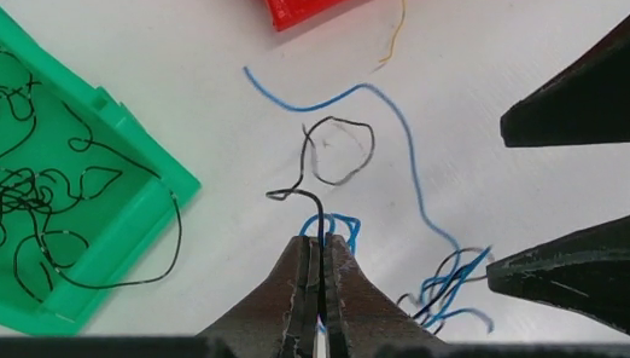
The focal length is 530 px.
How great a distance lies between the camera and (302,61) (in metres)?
0.368

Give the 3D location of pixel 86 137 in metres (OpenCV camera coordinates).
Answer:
(-0.149, -0.027, 0.345)

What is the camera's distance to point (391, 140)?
0.360m

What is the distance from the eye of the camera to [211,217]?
0.342m

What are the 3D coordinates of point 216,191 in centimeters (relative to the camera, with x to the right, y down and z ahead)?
(-6.4, 0.8, 34.6)

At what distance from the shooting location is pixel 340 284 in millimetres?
102

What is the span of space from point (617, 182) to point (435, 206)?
134 mm

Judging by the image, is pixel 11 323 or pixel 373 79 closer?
pixel 11 323

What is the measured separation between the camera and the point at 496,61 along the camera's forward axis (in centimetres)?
37.7

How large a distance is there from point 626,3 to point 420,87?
0.181 m

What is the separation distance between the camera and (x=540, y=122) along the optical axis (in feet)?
0.656

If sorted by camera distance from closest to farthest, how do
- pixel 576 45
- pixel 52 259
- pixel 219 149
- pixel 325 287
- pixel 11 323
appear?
pixel 325 287
pixel 11 323
pixel 52 259
pixel 219 149
pixel 576 45

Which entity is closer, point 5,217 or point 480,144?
point 5,217

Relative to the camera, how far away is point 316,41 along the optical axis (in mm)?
372

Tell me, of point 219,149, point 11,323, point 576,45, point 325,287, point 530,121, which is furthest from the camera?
point 576,45

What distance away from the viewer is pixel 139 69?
36.0 centimetres

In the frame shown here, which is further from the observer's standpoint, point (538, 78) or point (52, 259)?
point (538, 78)

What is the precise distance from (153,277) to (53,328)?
0.065m

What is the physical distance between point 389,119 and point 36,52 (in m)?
0.217

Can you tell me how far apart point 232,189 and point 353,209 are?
8.1cm

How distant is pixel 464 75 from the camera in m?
0.373

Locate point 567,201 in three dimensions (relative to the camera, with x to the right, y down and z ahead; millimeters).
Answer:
(175, 15, 358)

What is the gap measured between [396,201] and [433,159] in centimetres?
4.0
